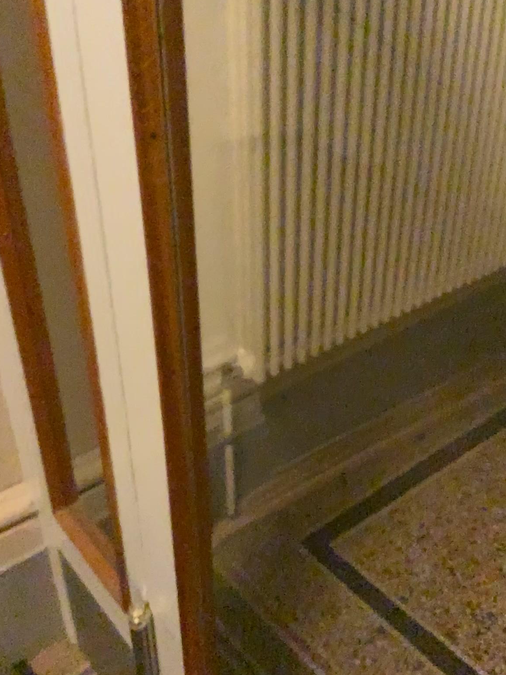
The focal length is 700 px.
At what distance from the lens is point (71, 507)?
1345 mm

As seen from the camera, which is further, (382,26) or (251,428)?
(251,428)

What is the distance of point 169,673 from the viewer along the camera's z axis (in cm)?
113

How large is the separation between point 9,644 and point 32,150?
3.39 ft

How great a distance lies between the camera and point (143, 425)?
34.0 inches

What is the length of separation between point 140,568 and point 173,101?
70cm

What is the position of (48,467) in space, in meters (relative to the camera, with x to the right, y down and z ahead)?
(-0.38, 0.24, 1.31)

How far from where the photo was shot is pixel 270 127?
147cm

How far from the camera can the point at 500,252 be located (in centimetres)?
228

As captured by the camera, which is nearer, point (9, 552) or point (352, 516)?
point (9, 552)

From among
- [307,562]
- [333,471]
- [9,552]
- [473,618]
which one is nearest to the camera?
[9,552]

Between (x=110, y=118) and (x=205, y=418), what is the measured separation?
4.05ft

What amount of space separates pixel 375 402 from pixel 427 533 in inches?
20.1

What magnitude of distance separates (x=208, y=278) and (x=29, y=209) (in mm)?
550

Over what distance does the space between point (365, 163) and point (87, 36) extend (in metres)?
1.14

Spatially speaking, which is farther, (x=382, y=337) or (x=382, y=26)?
(x=382, y=337)

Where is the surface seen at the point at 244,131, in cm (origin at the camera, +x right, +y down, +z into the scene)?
(-2, -43, 146)

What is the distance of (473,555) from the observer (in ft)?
5.95

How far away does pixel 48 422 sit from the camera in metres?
1.26

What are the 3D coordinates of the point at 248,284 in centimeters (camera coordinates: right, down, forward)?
(-1, -12, 162)

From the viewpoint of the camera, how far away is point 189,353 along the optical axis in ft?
2.48

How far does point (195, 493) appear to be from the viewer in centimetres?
87

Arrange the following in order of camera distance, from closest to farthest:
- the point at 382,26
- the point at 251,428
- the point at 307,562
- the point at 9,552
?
the point at 9,552
the point at 382,26
the point at 307,562
the point at 251,428
